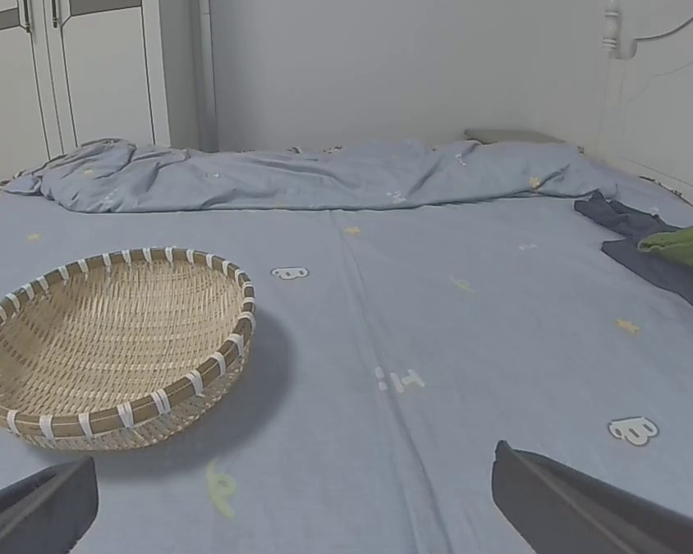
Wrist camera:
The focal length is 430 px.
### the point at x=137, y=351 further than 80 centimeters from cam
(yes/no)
No.

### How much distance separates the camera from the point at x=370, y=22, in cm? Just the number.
162.5

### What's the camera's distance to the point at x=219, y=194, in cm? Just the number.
83.0

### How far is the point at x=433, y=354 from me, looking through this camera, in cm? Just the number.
44.9

